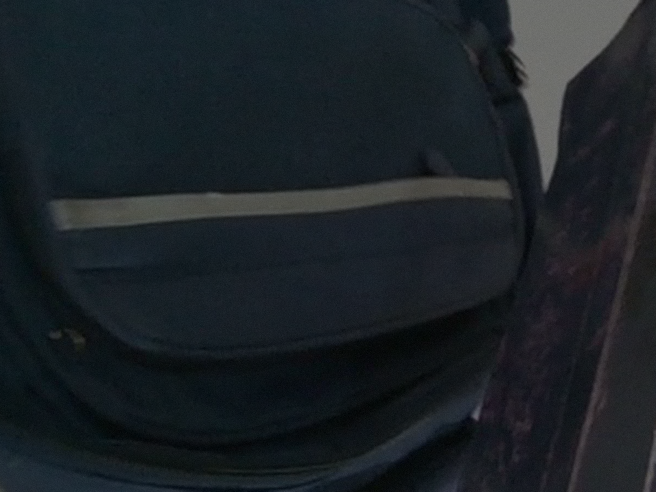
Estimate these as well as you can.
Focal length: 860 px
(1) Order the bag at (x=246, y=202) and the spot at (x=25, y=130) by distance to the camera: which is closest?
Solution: spot at (x=25, y=130)
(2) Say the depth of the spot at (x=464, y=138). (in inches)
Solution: 16.4
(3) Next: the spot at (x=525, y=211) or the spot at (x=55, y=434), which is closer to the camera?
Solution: spot at (x=55, y=434)
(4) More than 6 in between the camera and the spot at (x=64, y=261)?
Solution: Yes.
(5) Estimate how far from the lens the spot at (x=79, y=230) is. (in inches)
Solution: 11.0
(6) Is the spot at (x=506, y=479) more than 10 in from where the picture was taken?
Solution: No.
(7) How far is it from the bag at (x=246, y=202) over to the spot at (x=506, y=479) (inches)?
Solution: 6.9
